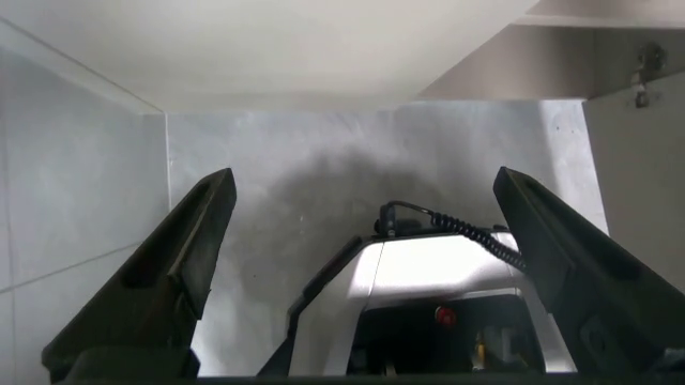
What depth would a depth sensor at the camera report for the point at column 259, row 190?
roughly 677 mm
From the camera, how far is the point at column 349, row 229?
roughly 710 mm
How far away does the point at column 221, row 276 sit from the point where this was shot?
roughly 685 mm
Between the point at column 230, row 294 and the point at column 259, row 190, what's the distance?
roughly 215 mm
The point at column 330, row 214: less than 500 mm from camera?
no
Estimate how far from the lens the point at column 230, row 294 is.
roughly 691 mm
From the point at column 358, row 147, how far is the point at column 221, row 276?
roughly 370 mm
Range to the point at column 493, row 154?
roughly 729 mm
